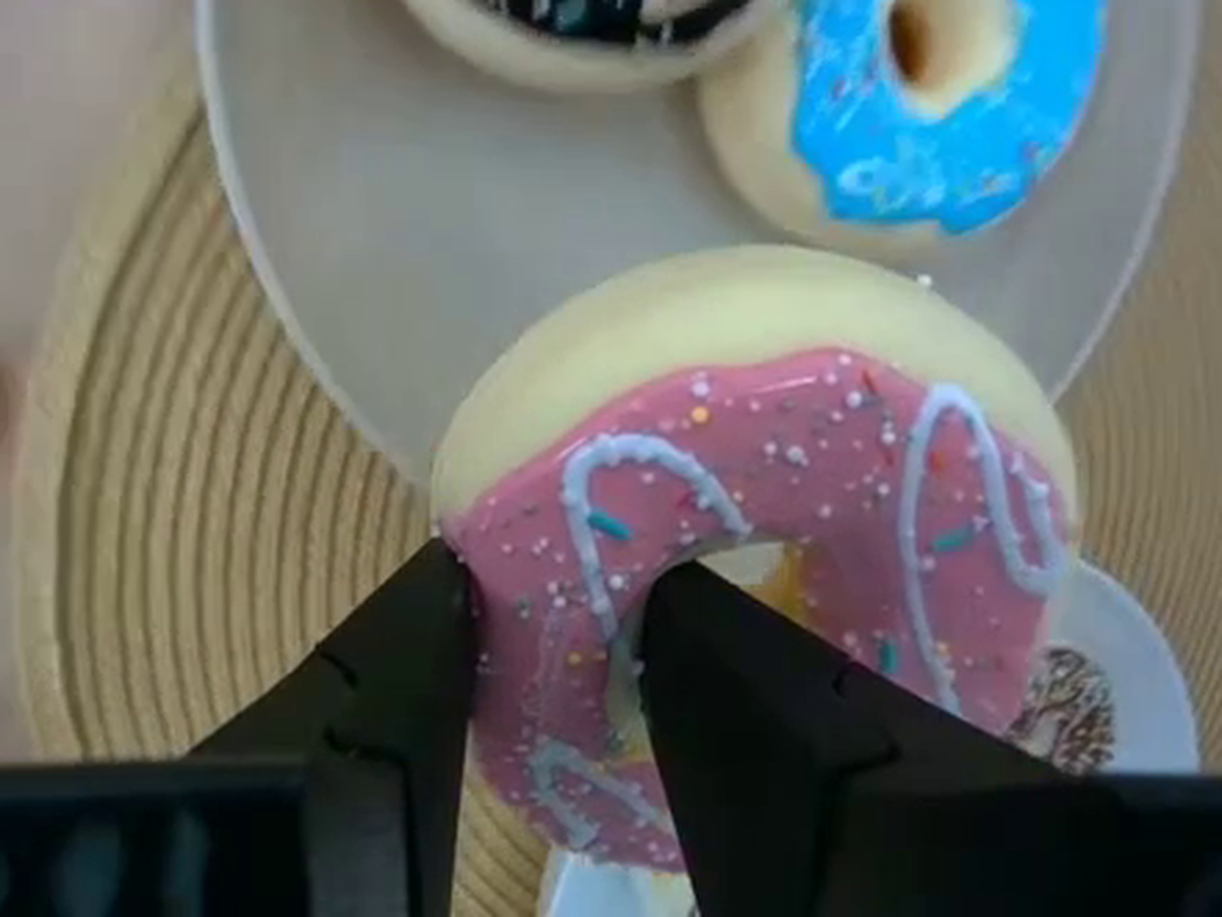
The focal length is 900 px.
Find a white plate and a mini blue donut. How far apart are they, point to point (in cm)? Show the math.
White plate: pixel (447, 195), depth ≈ 17.3 cm
Mini blue donut: pixel (896, 109), depth ≈ 16.8 cm
Difference across the image ≈ 8.6 cm
Depth difference = 17.3 − 16.8 = 0.5 cm
Total distance = √(difference across the image² + depth difference²) = √(8.6² + 0.5²) = 8.6 cm
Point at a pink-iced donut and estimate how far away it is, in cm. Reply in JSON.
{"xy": [760, 394], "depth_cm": 8.7}
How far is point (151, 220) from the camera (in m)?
0.165
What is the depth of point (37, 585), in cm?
17.2
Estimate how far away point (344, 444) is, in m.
0.184
